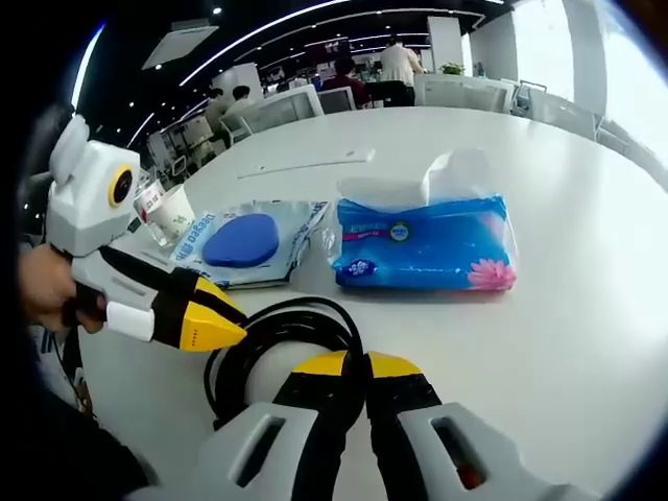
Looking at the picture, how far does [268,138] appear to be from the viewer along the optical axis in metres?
0.734

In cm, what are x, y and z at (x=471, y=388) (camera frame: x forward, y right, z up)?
(10.6, 7.5, -8.4)

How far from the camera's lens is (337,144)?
0.457 m

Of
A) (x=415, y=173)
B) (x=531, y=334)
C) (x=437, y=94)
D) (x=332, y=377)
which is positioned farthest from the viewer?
(x=437, y=94)

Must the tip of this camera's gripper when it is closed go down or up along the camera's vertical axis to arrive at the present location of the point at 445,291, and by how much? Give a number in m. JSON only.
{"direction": "up", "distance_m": 0.027}

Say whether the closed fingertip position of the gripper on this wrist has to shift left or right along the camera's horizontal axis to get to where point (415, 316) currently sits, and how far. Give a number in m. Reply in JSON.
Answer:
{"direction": "right", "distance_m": 0.035}

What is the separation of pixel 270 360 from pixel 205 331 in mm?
56

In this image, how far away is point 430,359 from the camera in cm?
12.8

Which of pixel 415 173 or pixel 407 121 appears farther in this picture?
pixel 407 121

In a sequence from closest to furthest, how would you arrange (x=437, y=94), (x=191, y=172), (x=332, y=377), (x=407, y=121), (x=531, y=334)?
(x=332, y=377) < (x=531, y=334) < (x=407, y=121) < (x=437, y=94) < (x=191, y=172)

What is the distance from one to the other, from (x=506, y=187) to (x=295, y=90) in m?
1.004

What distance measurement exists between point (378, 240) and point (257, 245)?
134 mm

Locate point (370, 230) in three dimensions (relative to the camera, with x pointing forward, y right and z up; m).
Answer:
(0.173, 0.014, 0.020)

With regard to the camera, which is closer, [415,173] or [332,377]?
[332,377]

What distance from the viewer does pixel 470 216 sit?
0.474 feet

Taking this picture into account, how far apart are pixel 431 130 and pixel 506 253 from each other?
1.443 ft

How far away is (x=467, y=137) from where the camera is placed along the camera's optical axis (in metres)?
0.402

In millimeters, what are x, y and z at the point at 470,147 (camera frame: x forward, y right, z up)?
(353, 231, 211)

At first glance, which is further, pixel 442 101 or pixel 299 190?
pixel 442 101

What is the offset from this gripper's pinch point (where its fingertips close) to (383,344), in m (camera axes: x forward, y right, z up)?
(0.014, 0.010, -0.006)

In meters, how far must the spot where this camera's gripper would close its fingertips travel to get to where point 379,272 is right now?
0.051

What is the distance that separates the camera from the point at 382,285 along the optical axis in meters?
0.157

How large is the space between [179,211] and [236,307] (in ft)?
0.697

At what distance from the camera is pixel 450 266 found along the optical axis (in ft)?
0.474

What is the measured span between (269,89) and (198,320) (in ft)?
13.753

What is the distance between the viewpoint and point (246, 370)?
0.446ft

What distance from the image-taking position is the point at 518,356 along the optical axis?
0.359 feet
